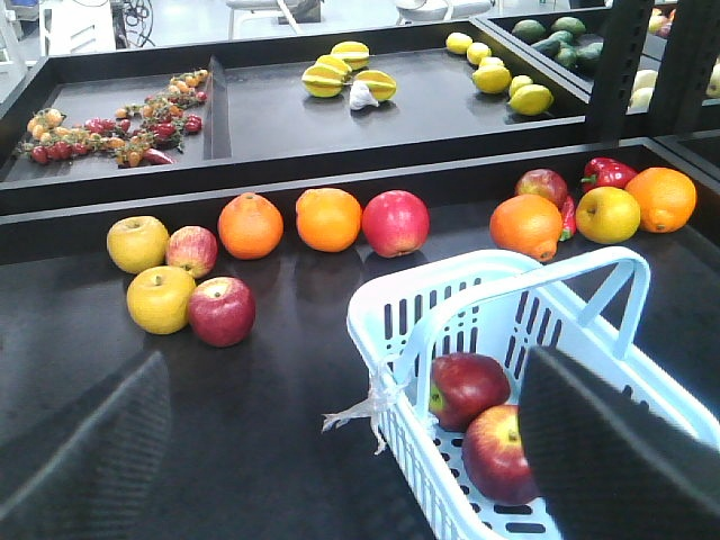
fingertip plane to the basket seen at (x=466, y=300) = 212 mm.
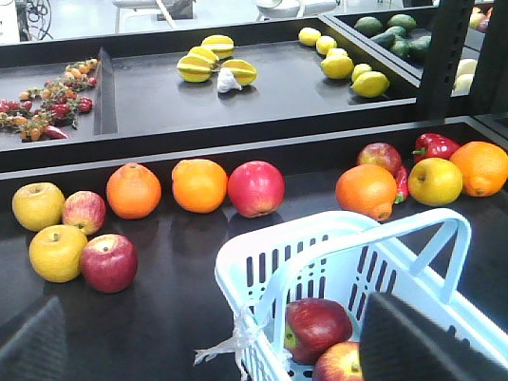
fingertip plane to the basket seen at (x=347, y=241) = 218 mm.
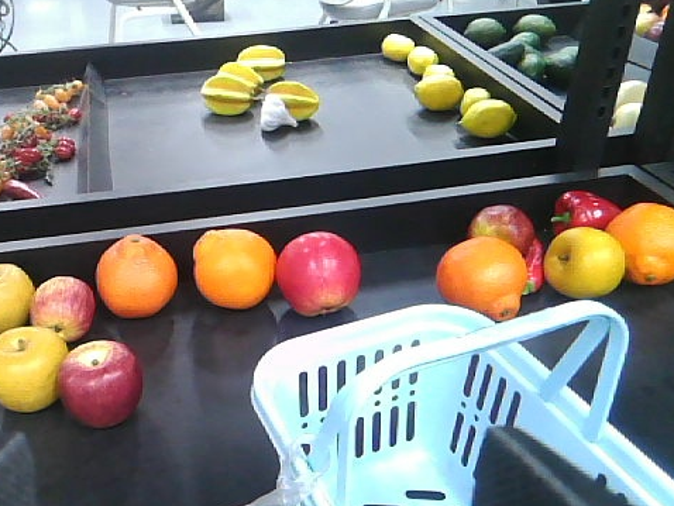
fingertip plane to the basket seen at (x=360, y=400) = 210 mm.
